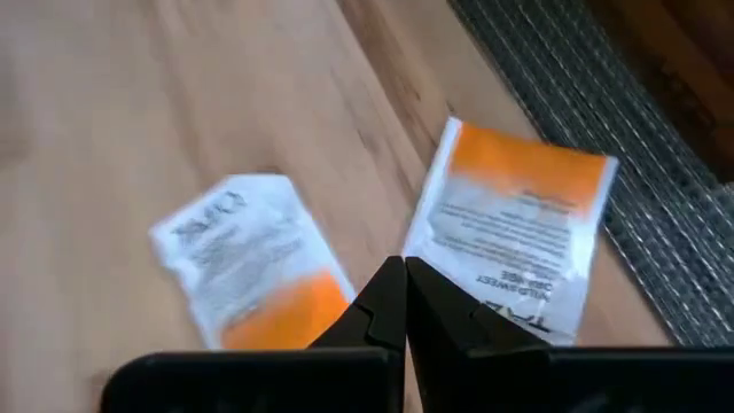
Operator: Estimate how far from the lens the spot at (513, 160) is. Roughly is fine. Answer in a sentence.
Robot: It's about 146 millimeters away.
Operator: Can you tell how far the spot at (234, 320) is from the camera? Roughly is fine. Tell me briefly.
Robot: Approximately 155 millimeters.
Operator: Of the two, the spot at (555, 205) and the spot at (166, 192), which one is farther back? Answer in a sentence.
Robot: The spot at (166, 192) is farther.
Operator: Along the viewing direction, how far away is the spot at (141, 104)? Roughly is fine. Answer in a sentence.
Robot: That's 193 millimeters.
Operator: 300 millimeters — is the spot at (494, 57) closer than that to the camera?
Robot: Yes.
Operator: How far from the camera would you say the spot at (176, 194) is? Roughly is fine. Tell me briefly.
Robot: Depth: 177 millimeters.
